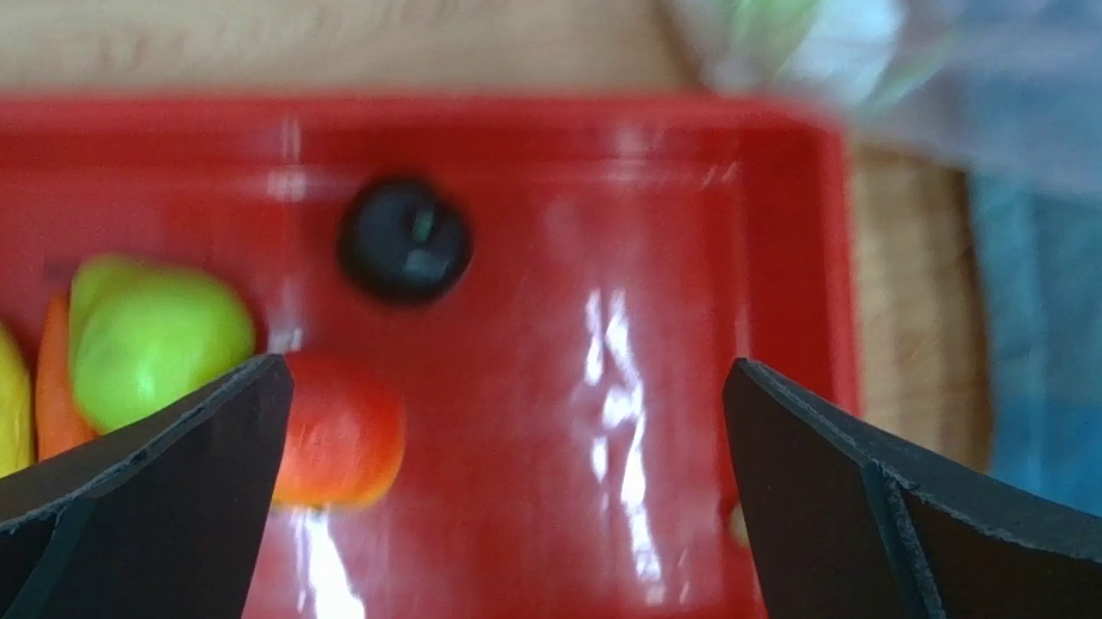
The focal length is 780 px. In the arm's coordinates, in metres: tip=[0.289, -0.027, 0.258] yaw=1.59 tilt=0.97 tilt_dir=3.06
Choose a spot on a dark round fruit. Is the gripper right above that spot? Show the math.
Dark round fruit: pixel (403, 236)
Going straight down, the gripper lands at: (433, 360)
Offset right in the picture ~ -0.017 m
Offset up in the picture ~ 0.054 m
Picture right, in the arm's axes = (cos(yaw), sin(yaw)) = (cos(1.59), sin(1.59)) = (-0.019, 1.000)
Picture up, in the arm's axes = (-sin(yaw), cos(yaw)) = (-1.000, -0.019)
Move = offset right * picture right + offset up * picture up = -0.017 * (-0.019, 1.000) + 0.054 * (-1.000, -0.019) = (-0.054, -0.018) m
Goal = tip + move = (0.289, -0.027) + (-0.054, -0.018) = (0.235, -0.045) m
Distance to move = sqrt((-0.054)**2 + (-0.018)**2) = 0.057 m
Lined up (within 0.02 m)? 0.057 >= 0.02, so no
